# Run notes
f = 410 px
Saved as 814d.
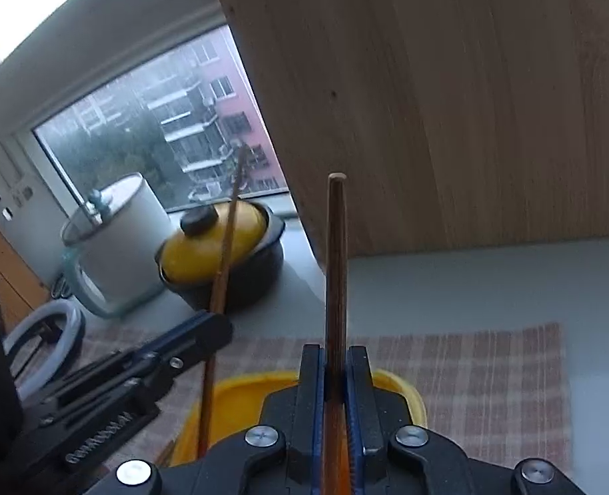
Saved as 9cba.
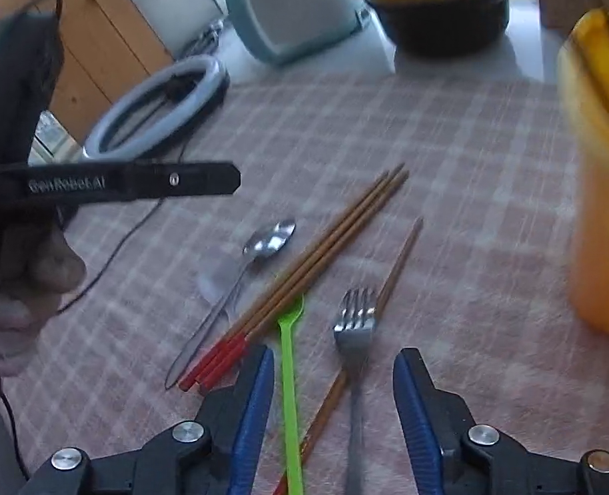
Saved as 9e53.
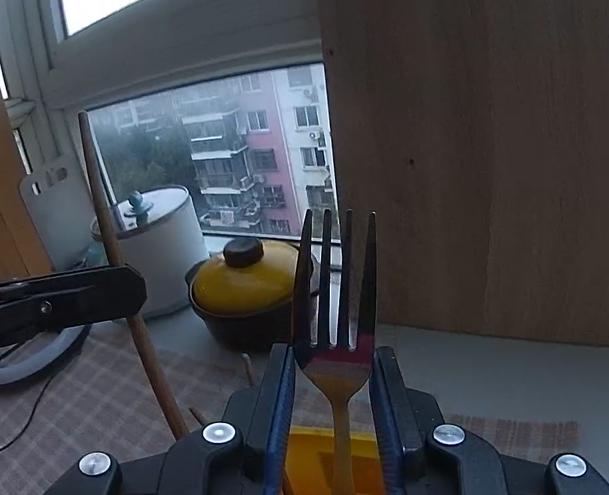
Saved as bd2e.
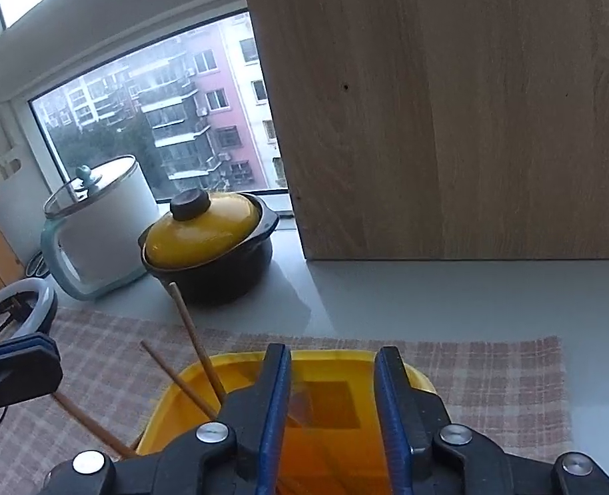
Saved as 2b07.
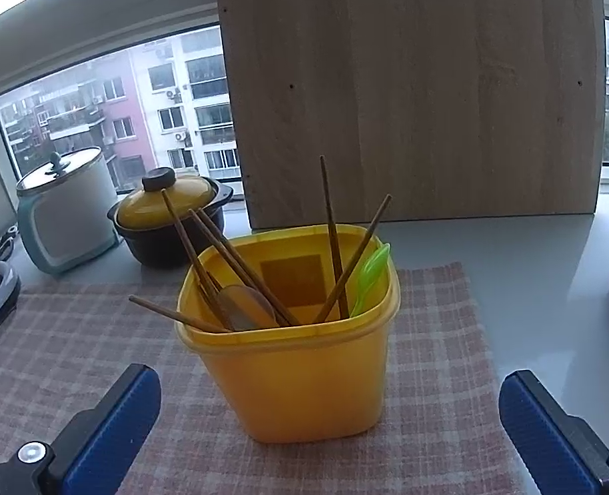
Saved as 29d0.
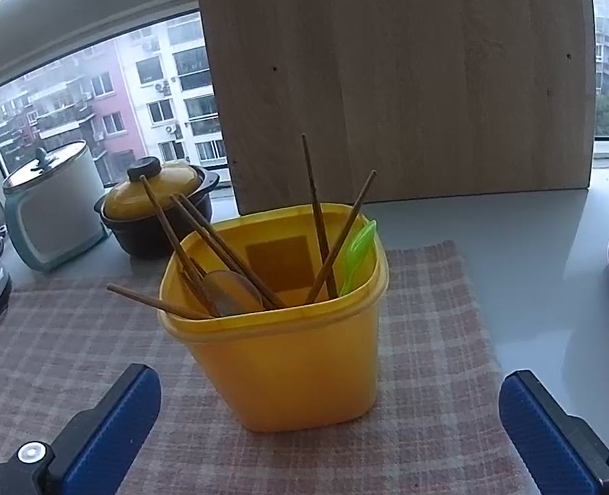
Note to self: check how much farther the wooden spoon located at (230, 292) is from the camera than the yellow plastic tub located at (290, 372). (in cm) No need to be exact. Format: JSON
{"answer_cm": 4}
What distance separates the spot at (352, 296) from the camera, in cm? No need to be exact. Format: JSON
{"answer_cm": 22}
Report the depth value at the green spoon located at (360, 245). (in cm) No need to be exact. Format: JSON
{"answer_cm": 26}
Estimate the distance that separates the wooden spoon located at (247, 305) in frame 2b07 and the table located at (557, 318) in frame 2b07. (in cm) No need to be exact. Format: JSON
{"answer_cm": 33}
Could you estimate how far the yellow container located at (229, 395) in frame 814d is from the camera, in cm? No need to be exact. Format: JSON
{"answer_cm": 25}
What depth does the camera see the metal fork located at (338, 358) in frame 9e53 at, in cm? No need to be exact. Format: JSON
{"answer_cm": 11}
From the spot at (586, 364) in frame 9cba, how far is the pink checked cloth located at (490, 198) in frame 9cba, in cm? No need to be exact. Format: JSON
{"answer_cm": 13}
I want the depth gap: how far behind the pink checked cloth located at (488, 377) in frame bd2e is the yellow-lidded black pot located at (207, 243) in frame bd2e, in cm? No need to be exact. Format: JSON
{"answer_cm": 14}
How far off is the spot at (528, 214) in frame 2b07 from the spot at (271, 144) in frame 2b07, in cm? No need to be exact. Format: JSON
{"answer_cm": 40}
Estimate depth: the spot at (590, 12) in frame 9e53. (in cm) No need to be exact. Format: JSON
{"answer_cm": 27}
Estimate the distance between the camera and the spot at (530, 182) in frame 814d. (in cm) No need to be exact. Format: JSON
{"answer_cm": 38}
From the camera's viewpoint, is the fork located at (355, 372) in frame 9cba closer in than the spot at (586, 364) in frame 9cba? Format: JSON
{"answer": false}
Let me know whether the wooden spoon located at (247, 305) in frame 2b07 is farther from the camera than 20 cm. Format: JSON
{"answer": true}
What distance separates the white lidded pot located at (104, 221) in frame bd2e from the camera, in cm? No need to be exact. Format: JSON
{"answer_cm": 53}
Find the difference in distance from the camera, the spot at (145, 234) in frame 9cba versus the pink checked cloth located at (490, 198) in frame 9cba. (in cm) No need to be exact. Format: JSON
{"answer_cm": 14}
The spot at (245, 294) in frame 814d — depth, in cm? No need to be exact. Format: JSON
{"answer_cm": 50}
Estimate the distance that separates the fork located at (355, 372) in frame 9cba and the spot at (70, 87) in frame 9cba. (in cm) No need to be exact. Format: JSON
{"answer_cm": 63}
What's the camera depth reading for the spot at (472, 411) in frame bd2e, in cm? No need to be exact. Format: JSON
{"answer_cm": 29}
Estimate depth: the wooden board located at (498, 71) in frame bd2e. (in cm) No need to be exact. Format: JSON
{"answer_cm": 33}
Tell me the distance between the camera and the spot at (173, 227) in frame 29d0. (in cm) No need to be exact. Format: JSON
{"answer_cm": 53}
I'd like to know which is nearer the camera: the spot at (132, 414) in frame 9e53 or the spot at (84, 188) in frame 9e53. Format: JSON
{"answer": "spot at (132, 414) in frame 9e53"}
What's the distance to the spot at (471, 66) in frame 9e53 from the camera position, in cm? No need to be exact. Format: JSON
{"answer_cm": 35}
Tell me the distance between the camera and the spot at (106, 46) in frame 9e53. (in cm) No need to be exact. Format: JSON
{"answer_cm": 58}
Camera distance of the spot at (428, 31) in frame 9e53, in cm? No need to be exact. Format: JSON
{"answer_cm": 35}
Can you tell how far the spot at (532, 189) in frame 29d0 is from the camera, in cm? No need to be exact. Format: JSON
{"answer_cm": 55}
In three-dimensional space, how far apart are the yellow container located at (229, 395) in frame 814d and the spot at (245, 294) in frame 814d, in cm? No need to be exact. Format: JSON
{"answer_cm": 25}
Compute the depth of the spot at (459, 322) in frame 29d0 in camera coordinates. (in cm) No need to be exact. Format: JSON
{"answer_cm": 37}
